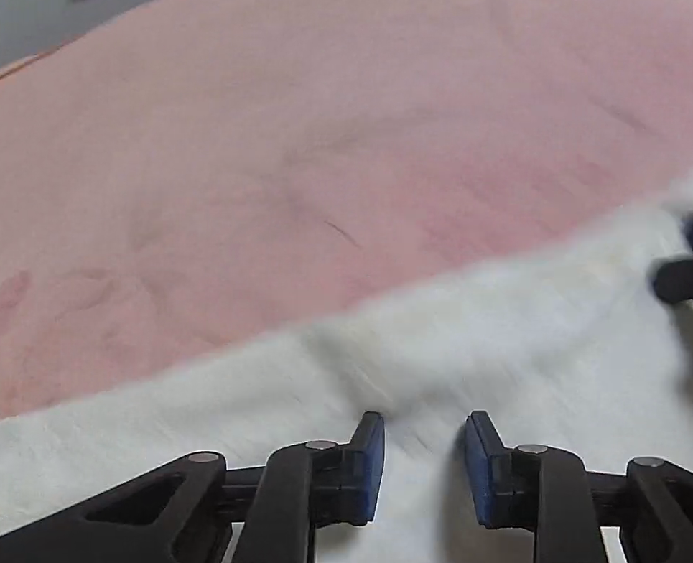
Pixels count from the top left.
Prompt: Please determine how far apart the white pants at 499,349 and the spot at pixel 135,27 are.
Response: Around 50.5 centimeters.

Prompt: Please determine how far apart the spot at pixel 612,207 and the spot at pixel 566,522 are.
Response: Around 18.8 centimeters.

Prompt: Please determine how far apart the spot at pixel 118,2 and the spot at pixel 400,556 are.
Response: Around 144.0 centimeters.

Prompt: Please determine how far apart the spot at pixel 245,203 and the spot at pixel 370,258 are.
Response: Around 7.6 centimeters.

